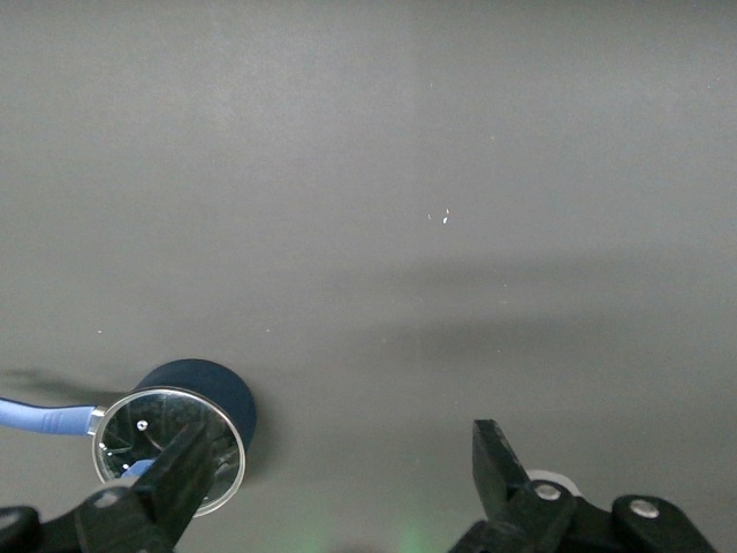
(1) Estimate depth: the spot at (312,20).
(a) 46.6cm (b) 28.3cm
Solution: a
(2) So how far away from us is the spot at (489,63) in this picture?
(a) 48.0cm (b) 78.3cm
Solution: a
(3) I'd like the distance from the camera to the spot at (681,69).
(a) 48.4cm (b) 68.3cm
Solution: a
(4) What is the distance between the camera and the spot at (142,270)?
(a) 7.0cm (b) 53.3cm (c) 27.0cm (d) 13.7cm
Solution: b
